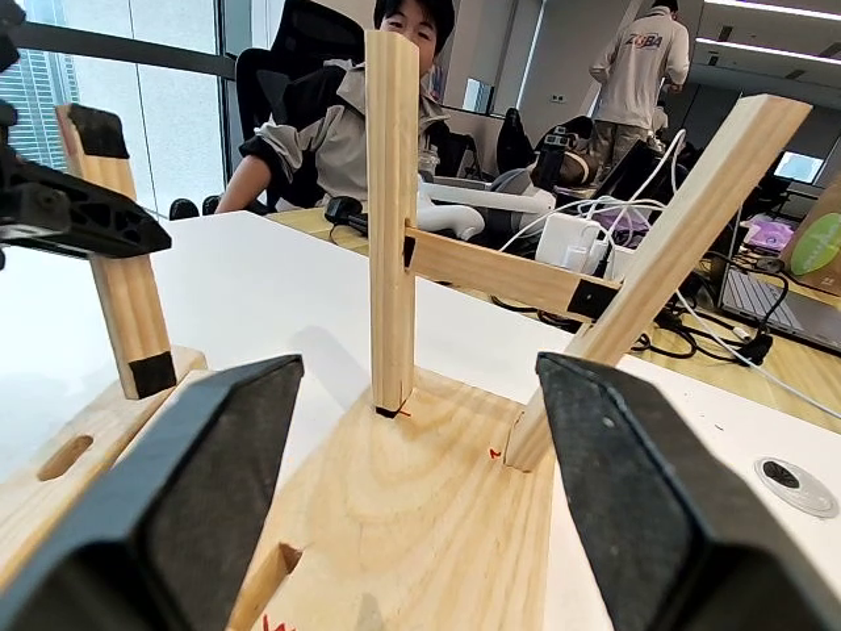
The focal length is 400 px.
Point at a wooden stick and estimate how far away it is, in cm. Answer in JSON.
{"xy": [389, 53], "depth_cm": 19.7}
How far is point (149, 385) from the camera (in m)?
0.20
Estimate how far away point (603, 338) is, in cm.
20.4
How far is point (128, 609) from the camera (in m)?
0.05
